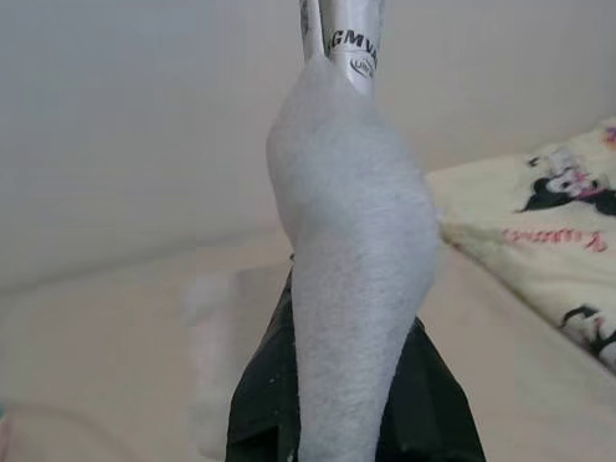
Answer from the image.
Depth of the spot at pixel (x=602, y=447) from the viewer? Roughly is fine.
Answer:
It's roughly 55 cm from the lens.
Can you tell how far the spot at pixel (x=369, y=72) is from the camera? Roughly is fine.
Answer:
Estimated at 11 cm.
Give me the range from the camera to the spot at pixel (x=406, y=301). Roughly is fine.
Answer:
7 cm or so.
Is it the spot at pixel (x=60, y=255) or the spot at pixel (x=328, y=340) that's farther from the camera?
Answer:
It's the spot at pixel (x=60, y=255).
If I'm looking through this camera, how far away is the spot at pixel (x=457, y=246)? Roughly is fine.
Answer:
Looks like 86 cm.
